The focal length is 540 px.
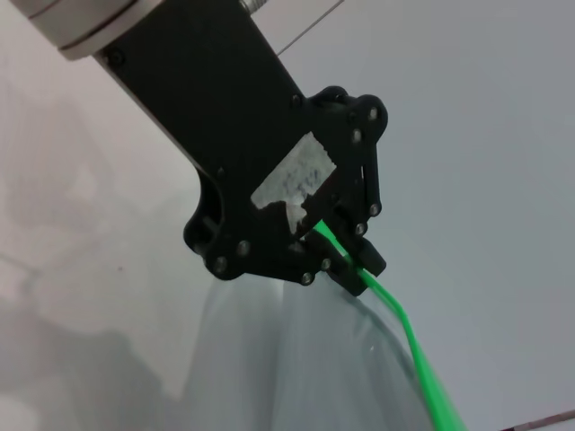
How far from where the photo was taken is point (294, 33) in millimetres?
591

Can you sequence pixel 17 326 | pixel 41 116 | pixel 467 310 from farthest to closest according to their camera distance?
pixel 467 310, pixel 41 116, pixel 17 326

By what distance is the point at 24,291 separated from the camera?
286 millimetres

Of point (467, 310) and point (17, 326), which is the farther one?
point (467, 310)

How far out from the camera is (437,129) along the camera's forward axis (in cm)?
46.7

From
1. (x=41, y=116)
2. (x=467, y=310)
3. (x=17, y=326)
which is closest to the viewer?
(x=17, y=326)

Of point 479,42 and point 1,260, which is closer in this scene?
point 1,260

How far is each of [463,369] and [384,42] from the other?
0.988ft

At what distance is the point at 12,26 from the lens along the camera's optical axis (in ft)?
1.18

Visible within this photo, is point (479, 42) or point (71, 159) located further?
point (479, 42)

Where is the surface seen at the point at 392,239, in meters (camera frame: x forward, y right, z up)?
(0.476, 0.086, -0.020)

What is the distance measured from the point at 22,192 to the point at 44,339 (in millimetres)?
86

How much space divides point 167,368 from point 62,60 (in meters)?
0.22

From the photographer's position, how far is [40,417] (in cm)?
26.5

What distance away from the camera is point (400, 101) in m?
0.49

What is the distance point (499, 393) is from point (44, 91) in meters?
0.38

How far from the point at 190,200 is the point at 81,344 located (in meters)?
0.15

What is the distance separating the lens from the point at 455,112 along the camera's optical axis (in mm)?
458

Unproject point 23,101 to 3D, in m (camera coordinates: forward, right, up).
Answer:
(0.340, -0.167, 0.071)

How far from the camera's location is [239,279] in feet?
1.39

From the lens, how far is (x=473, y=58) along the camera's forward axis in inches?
17.96

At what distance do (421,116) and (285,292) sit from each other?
0.641ft

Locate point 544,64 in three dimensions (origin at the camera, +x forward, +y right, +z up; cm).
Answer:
(41.7, 19.1, 11.6)
